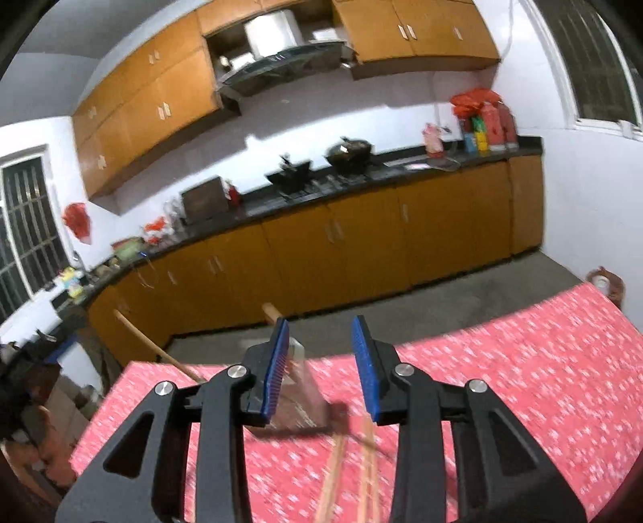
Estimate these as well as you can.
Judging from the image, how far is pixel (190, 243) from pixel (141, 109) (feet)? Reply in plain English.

The distance separating pixel (190, 243) and pixel (141, 109) is roughly 3.8 feet.

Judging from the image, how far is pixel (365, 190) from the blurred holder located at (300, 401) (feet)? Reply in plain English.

The distance separating pixel (365, 190) and the blurred holder located at (300, 401) is roughly 3.9 feet.

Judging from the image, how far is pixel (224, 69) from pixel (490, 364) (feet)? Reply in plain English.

The distance separating pixel (224, 69) and pixel (490, 364) is roughly 7.1 feet.

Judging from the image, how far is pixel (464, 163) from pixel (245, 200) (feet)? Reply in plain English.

The distance separating pixel (464, 163) and pixel (245, 200) is roughly 5.2 feet.

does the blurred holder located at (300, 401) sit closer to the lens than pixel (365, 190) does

Yes

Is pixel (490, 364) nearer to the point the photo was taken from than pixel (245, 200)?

Yes

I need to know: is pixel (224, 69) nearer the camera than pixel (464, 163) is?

No

